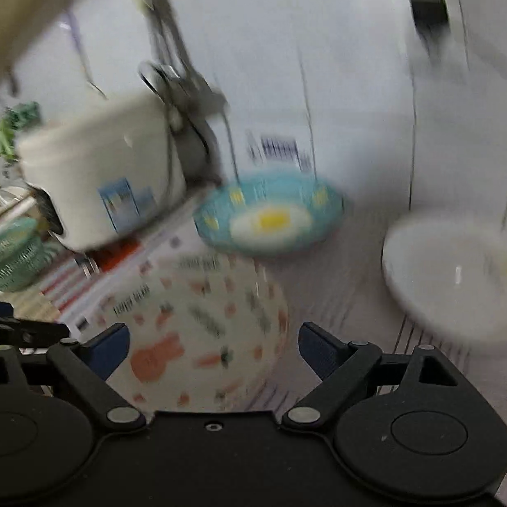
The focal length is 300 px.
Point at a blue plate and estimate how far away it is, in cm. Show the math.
Location: (278, 213)
Opposite edges: (197, 229), (343, 199)
Size in the image = sqrt((343 - 197)^2 + (229 - 199)^2) = 149 px
Real size: about 20.2 cm
Distance from the camera = focal length * real size / size in the image = 300 * 20.2 / 149 = 40.7 cm
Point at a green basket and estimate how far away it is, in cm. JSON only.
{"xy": [9, 261], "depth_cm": 40.0}
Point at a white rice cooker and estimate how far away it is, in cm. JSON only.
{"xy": [102, 173], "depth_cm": 39.3}
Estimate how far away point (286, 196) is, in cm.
45.4
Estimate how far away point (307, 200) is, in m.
0.430
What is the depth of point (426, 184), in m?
0.334
